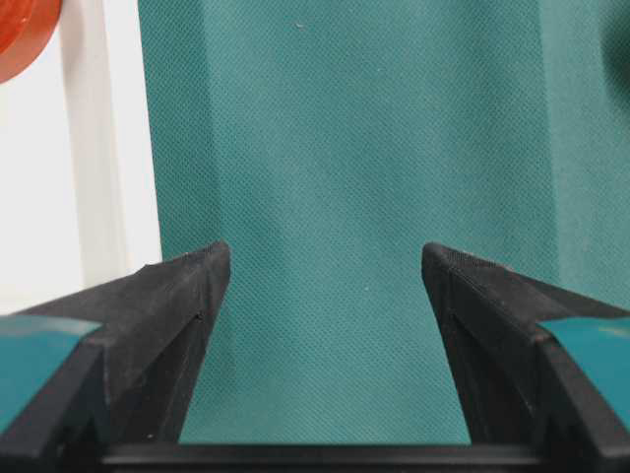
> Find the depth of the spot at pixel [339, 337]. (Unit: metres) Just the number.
0.227
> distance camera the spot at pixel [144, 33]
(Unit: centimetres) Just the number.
22.9
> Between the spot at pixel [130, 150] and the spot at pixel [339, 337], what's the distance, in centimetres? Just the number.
9.8
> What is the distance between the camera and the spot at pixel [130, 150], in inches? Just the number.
7.3
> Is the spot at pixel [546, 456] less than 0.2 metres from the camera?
Yes.
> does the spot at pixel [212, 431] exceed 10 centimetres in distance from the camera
Yes.
